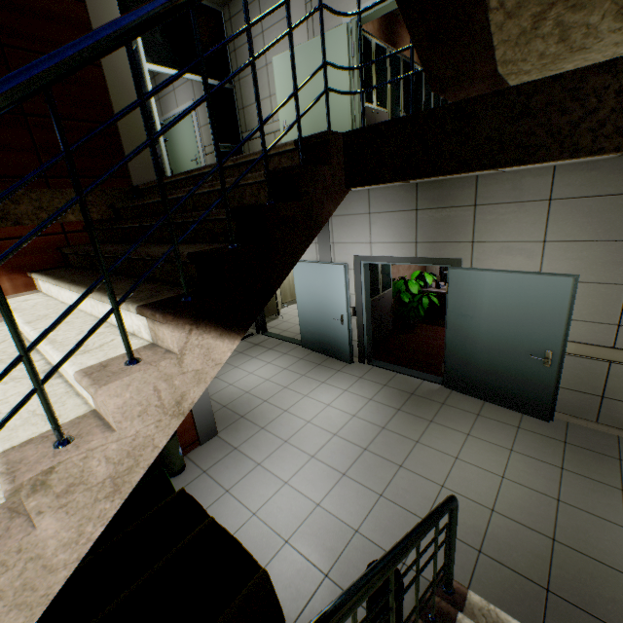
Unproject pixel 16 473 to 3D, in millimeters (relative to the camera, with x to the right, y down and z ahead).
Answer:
(-889, 488, 937)

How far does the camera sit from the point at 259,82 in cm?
588

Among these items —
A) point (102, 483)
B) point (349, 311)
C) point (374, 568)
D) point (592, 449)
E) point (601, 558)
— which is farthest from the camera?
point (349, 311)

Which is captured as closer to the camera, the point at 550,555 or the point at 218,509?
the point at 550,555

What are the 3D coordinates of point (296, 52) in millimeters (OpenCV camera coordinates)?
(-243, -4180, 5020)

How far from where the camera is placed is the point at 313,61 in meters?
4.91

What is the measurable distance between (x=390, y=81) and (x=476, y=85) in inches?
29.2

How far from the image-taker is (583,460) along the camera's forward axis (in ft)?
12.0

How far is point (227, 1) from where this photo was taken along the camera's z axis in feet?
18.7

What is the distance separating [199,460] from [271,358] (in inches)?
116

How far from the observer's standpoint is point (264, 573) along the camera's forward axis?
139cm

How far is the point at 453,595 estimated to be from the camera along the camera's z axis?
7.92 ft

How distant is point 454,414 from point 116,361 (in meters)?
4.67

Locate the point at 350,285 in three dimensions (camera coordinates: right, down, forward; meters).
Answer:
(0.75, -0.49, 5.96)

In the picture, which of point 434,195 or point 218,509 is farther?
point 434,195

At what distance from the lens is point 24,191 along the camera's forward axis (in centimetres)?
275

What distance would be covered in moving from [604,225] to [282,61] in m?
5.22

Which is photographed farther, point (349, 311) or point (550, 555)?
point (349, 311)

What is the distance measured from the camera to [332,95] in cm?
492

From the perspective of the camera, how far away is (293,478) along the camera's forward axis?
3814 millimetres

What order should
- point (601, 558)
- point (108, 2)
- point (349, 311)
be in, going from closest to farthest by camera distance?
point (601, 558), point (108, 2), point (349, 311)

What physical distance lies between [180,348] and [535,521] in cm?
379

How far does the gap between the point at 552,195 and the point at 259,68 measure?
5372mm
